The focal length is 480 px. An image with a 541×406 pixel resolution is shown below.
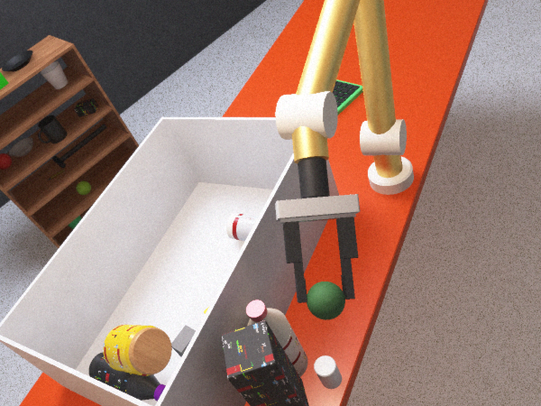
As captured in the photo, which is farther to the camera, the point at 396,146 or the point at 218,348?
the point at 396,146

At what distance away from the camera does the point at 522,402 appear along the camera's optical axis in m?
1.30

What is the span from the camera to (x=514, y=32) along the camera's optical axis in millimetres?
2382

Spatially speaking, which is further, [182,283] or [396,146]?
[182,283]

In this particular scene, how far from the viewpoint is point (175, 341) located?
89.2 centimetres

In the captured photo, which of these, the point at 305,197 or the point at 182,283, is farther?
the point at 182,283

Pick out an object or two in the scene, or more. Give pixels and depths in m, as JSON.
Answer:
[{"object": "jar", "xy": [137, 349], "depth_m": 0.778}, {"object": "ball", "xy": [325, 300], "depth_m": 0.698}, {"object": "box", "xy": [265, 376], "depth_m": 0.656}, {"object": "cylinder", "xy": [327, 372], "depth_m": 0.771}]

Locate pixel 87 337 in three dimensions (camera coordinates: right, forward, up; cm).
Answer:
(-39.3, 100.0, -29.0)

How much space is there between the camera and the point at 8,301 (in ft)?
7.18

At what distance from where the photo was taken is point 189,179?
4.094 ft

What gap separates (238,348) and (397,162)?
0.54 m

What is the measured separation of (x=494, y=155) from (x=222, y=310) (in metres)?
1.52

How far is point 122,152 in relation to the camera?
2445mm

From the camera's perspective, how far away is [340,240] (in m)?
0.73

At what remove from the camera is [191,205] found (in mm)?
1228

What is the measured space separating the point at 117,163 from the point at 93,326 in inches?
59.33

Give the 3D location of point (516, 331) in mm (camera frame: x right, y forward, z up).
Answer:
(695, 1434, -367)

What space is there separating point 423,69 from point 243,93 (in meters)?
0.53
